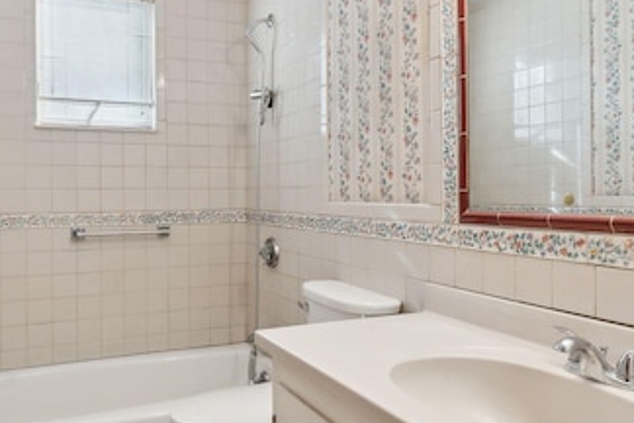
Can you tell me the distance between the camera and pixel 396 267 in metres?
1.80

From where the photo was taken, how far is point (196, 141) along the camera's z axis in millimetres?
2856

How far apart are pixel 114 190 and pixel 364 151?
1356mm

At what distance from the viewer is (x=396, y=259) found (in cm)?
180

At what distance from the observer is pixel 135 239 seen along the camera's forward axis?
2.74 m

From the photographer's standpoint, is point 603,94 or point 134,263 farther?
point 134,263

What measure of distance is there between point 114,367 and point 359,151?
1576mm

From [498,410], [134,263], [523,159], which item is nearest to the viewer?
[498,410]

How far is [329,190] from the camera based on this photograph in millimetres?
2200

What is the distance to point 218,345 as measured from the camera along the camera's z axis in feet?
9.65

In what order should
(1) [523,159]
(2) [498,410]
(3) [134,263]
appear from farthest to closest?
(3) [134,263], (1) [523,159], (2) [498,410]

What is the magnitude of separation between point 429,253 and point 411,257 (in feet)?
0.27

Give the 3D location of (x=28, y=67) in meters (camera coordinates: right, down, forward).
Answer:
(-1.34, -0.67, 2.49)

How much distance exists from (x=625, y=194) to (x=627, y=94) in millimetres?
203

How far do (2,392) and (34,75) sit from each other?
1433 millimetres

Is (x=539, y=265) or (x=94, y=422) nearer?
(x=539, y=265)

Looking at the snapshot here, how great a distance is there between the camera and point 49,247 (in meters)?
2.55

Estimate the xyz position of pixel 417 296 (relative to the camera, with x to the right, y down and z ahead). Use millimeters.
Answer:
(298, 256, 1703)

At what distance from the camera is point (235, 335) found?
2.98 meters

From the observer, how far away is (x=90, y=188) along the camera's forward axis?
263 centimetres

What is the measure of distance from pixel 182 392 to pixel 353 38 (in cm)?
183

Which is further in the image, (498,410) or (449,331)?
(449,331)

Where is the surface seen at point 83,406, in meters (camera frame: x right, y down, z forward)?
(-1.09, 0.90, 2.52)
